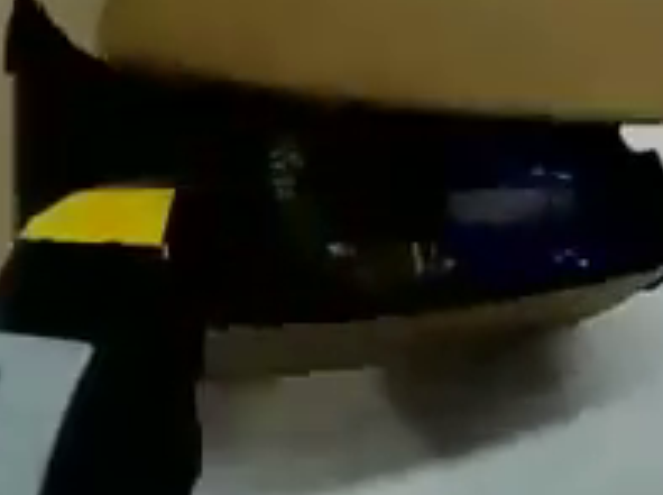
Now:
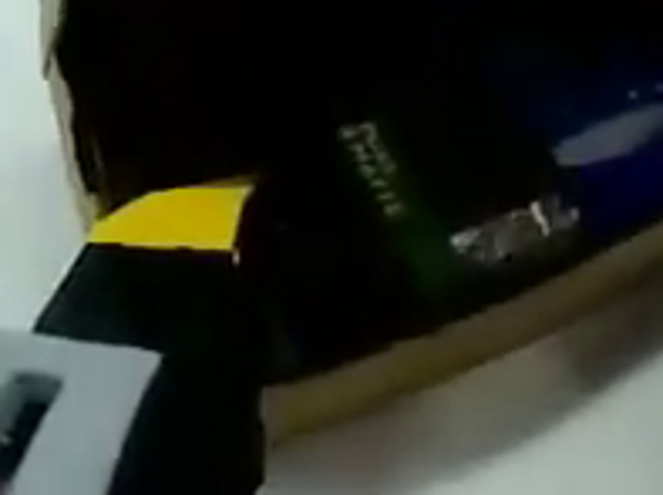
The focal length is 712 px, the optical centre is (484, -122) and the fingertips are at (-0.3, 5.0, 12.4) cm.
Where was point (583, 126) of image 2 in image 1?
[482, 186]
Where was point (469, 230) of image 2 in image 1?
[348, 244]
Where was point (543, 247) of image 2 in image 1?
[411, 287]
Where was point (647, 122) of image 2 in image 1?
[540, 204]
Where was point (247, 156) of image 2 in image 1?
[173, 144]
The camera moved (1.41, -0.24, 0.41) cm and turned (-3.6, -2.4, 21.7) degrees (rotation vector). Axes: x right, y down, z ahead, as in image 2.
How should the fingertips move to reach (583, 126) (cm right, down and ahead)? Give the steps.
Same point in image 1: (482, 186)
Lens distortion: too large to triangulate
Estimated depth ≈ 28.0 cm
Right of the camera ≈ 4.1 cm
Down from the camera ≈ 10.2 cm
From the fingertips = (right, down, depth) − fingertips = (4.1, 10.2, 28.0) − (-0.3, 5.0, 12.4) = (4.4, 5.2, 15.6) cm
Between the fingers? no
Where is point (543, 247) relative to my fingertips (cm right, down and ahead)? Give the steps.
Same point in image 1: (411, 287)
Lens distortion: too large to triangulate
Estimated depth ≈ 21.8 cm
Right of the camera ≈ 2.0 cm
Down from the camera ≈ 12.5 cm
From the fingertips = (right, down, depth) − fingertips = (2.0, 12.5, 21.8) − (-0.3, 5.0, 12.4) = (2.3, 7.5, 9.4) cm
Between the fingers? no
